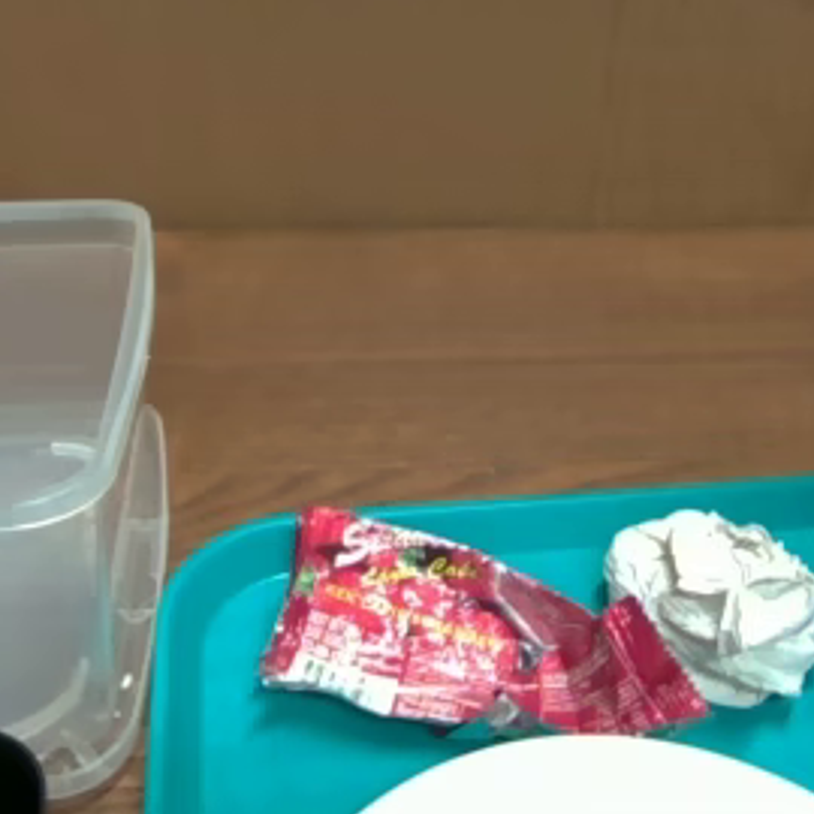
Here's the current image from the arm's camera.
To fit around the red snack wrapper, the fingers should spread 4.9 centimetres.
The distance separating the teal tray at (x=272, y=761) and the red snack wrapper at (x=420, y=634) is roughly 5.8 centimetres.
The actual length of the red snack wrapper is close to 12.6 centimetres.
